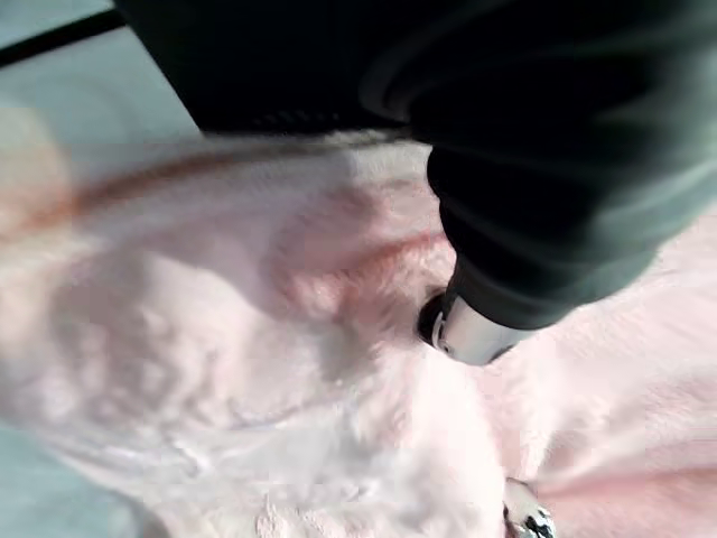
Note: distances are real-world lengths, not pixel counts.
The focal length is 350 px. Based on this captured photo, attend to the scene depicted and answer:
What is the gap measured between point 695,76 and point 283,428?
162mm

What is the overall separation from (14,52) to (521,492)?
0.30m

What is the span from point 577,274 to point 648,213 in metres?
0.02

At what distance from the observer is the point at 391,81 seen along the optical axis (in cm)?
6.5

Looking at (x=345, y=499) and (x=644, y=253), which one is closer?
(x=644, y=253)

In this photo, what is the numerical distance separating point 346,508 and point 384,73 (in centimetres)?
17.6

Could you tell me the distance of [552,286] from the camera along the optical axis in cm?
7.0

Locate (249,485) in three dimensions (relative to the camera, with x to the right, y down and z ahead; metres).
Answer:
(-0.056, 0.093, 0.167)

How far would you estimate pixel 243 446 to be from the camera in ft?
0.53

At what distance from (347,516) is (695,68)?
18.9cm

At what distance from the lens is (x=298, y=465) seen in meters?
0.16

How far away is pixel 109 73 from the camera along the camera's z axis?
0.524 ft

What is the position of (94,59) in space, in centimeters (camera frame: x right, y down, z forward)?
(-12.3, -10.4, 15.8)

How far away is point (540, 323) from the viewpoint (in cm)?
8.4

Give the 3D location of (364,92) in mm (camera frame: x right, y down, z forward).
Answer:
(0, -38, 69)

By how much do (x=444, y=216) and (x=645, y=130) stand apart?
41 mm

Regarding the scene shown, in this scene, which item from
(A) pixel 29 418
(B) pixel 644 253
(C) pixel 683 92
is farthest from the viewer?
(A) pixel 29 418

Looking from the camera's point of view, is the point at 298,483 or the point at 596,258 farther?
the point at 298,483

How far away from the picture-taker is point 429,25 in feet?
0.17

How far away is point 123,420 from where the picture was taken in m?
0.15

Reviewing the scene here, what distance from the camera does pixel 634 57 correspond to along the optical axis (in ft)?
0.13

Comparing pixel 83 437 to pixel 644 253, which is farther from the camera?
pixel 83 437

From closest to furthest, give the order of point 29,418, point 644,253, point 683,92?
point 683,92, point 644,253, point 29,418
